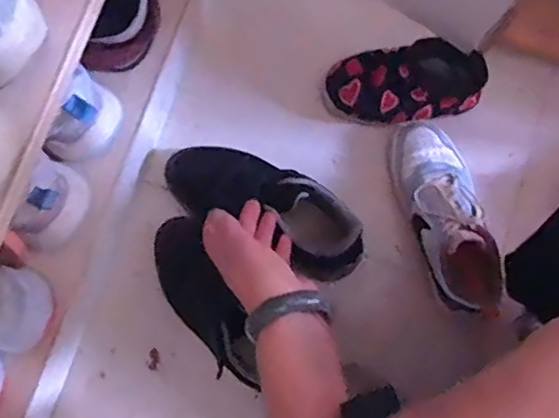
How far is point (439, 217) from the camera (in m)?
0.682
